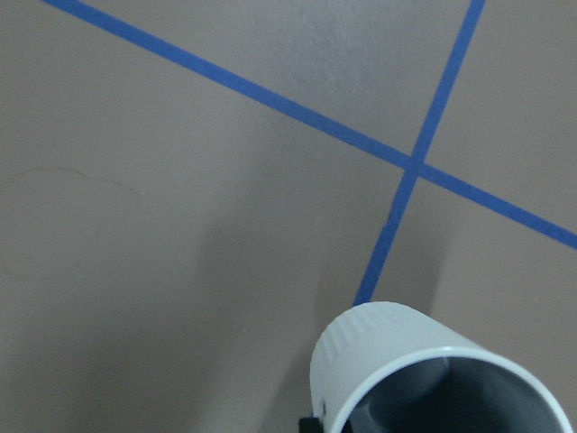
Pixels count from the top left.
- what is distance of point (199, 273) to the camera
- ~25.6 cm
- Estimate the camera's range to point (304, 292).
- ~26.4 cm
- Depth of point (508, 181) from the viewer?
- ~29.0 cm
